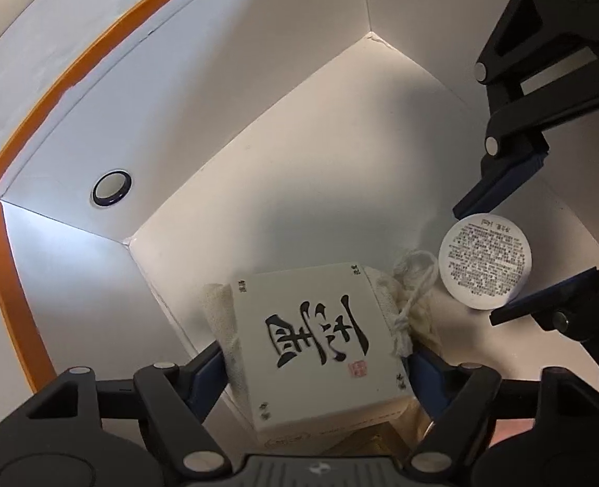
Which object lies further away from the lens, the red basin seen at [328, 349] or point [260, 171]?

Red basin not found

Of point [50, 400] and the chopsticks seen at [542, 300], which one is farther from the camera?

Not in frame

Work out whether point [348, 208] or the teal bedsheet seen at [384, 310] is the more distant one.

Teal bedsheet not found

For point [127, 446] and the cream drawstring bag seen at [413, 287], which is farther from the camera?

cream drawstring bag seen at [413, 287]

